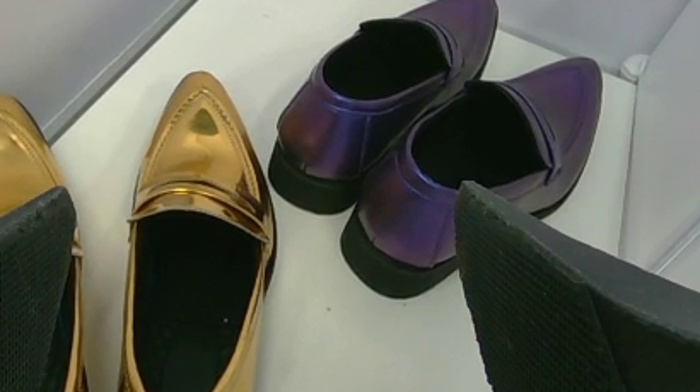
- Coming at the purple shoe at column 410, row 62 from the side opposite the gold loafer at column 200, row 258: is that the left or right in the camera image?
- Right
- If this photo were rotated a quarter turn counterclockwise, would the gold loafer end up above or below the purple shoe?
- Below
